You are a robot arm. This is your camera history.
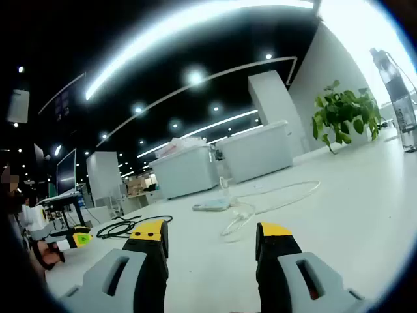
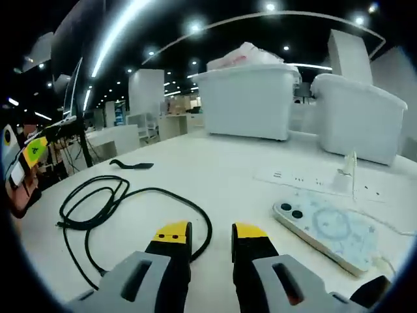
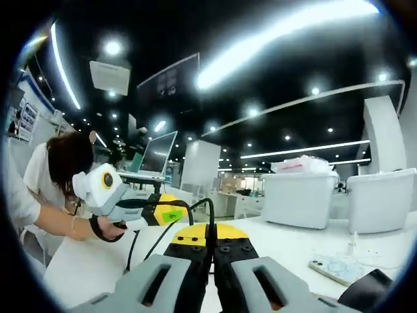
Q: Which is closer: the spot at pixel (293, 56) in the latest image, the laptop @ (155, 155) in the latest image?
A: laptop @ (155, 155) in the latest image
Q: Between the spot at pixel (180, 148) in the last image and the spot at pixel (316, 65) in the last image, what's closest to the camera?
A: spot at pixel (316, 65) in the last image
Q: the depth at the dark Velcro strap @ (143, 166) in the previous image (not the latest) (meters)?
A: 0.30
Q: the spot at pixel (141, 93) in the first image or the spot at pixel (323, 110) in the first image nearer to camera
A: spot at pixel (323, 110) in the first image
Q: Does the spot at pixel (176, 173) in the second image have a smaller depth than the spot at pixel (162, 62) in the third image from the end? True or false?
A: True
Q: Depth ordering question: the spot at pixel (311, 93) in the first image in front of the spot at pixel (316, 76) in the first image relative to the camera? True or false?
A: False
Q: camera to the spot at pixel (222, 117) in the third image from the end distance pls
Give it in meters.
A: 5.15
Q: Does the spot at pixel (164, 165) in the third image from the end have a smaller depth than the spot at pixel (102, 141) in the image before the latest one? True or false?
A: True
